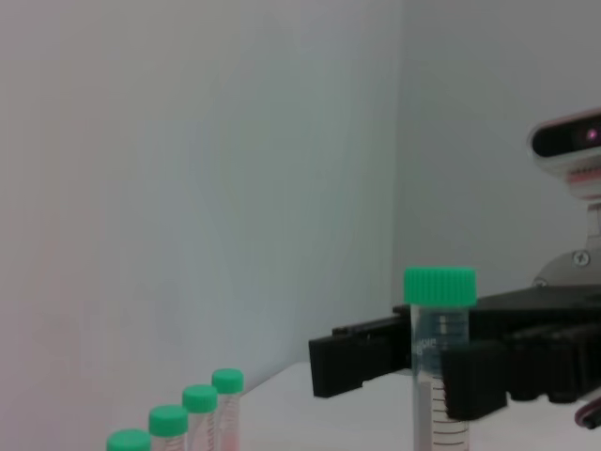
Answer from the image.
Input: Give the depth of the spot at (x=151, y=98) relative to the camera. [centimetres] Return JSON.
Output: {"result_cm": 48}
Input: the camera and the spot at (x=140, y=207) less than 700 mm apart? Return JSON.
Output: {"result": true}
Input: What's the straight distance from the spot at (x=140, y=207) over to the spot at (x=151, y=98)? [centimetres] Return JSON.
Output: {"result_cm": 9}
